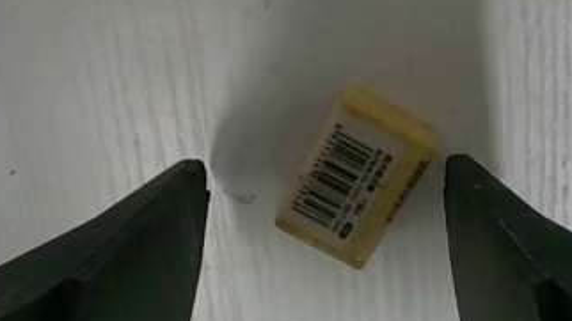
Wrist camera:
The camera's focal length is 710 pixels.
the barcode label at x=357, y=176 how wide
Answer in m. I'd say 0.014 m.
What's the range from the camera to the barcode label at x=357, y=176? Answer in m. 0.141 m or so.
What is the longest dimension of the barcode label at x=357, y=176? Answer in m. Looks like 0.022 m.
